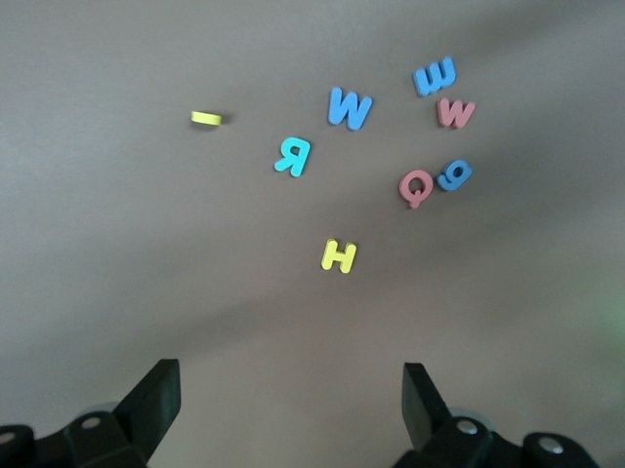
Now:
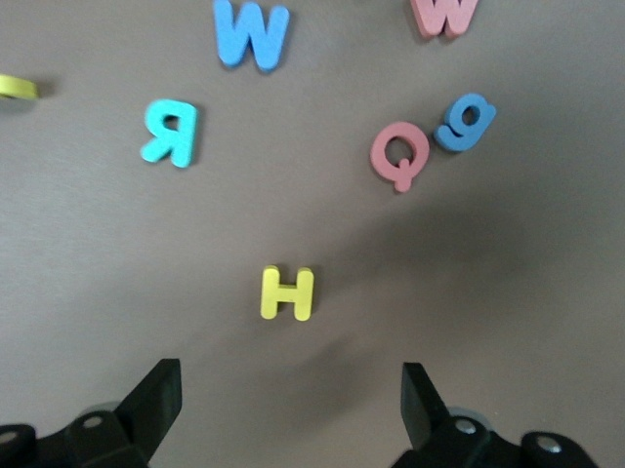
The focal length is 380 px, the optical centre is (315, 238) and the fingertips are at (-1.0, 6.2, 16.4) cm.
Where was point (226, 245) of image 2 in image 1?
[309, 223]
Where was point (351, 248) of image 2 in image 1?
[379, 235]
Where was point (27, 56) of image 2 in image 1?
[218, 98]
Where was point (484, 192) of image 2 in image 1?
[458, 214]
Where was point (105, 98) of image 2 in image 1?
[260, 131]
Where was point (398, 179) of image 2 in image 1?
[413, 201]
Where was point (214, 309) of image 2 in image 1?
[295, 259]
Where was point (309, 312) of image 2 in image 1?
[349, 268]
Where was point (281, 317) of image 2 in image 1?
[333, 269]
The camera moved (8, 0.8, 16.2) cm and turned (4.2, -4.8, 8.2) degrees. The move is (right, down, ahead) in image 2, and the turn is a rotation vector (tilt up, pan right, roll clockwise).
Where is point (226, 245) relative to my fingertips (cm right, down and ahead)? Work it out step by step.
In image 1: (309, 223)
Lens distortion: small
Without the rotation = (309, 223) rotated by (-4.2, 4.8, -8.2) degrees = (341, 250)
Shift in x = 341 - 226 = 115 px
Pixels from centre = 341 - 315 = 26 px
Depth = (focal length * move right - pixels from centre * move ahead) / shift = (380 * 8 - 26 * 16.2) / 115 = (3040 - 421.2) / 115 = 2618.8 / 115 = 22.8 cm
Right of the camera = (x - centre x) * depth / focal length = (226 - 315) * 22.8 / 380 = -5.3 cm
Down from the camera = (y - centre y) * depth / focal length = (245 - 238) * 22.8 / 380 = 0.4 cm
Offset = (right, down, depth) - fingertips = (-5.3, 0.4, 22.8) - (-1.0, 6.2, 16.4) = (-4.3, -5.8, 6.4) cm
Is that point where the fingertips would close? no
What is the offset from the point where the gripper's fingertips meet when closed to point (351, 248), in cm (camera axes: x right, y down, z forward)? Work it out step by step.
In image 1: (379, 235)
Lens distortion: small
Without the rotation = (379, 235) rotated by (-4.2, 4.8, -8.2) degrees = (413, 251)
Shift in x = 413 - 351 = 62 px
Pixels from centre = 413 - 315 = 98 px
Depth = (focal length * move right - pixels from centre * move ahead) / shift = (380 * 8 - 98 * 16.2) / 62 = (3040 - 1587.6) / 62 = 1452.4 / 62 = 23.4 cm
Right of the camera = (x - centre x) * depth / focal length = (351 - 315) * 23.4 / 380 = 2.2 cm
Down from the camera = (y - centre y) * depth / focal length = (248 - 238) * 23.4 / 380 = 0.6 cm
Offset = (right, down, depth) - fingertips = (2.2, 0.6, 23.4) - (-1.0, 6.2, 16.4) = (3.2, -5.6, 7.0) cm
Is that point where the fingertips would close? no
